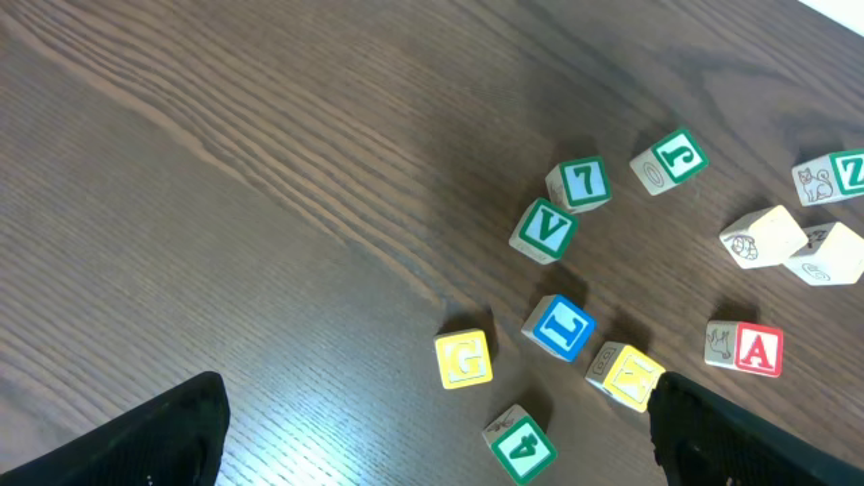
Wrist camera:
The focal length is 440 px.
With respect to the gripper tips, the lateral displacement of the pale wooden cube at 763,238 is 8.3 in right.
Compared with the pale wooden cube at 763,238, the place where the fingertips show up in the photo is lower.
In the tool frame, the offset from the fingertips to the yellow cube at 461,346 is 0.6 in right, 3.9 in down and 5.4 in forward.
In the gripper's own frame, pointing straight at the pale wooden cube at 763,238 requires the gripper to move down.
